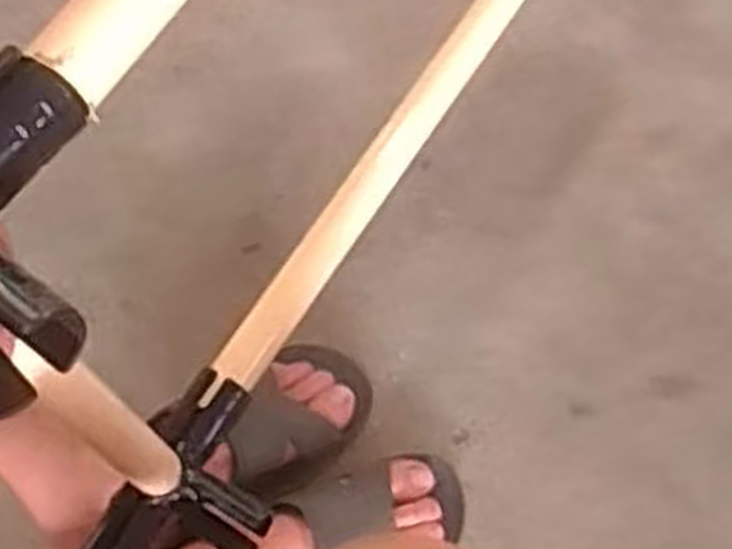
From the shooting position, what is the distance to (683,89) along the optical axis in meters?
0.998

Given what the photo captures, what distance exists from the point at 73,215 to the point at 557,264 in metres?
0.400

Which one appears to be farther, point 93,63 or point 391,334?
point 391,334

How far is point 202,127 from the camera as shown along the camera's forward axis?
98.7 centimetres

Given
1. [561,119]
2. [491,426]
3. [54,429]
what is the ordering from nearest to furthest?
[54,429] < [491,426] < [561,119]

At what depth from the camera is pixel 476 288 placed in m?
0.919

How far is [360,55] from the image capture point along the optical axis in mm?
1000

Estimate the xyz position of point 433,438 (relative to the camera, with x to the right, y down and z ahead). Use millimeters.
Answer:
(51, 123, 875)

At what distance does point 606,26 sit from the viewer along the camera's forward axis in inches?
40.06

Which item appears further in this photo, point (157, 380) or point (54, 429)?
point (157, 380)

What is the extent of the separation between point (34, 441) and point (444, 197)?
40.2 centimetres

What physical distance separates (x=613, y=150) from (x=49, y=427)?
52.4 centimetres

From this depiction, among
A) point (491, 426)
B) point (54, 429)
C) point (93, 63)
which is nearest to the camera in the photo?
point (93, 63)

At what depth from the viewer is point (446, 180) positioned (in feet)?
3.140

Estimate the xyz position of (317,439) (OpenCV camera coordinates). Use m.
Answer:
(-0.035, 0.120, 0.844)

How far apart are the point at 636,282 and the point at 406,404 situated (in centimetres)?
20.9

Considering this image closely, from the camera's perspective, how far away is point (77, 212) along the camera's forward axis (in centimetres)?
95.2

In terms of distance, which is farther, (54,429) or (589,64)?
(589,64)

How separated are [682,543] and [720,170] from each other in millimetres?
315

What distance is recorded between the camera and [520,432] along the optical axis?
87.2 cm

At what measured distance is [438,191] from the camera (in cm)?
95.3

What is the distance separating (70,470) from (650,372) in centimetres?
44.0

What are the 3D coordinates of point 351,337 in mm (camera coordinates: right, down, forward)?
(-12, 49, 905)
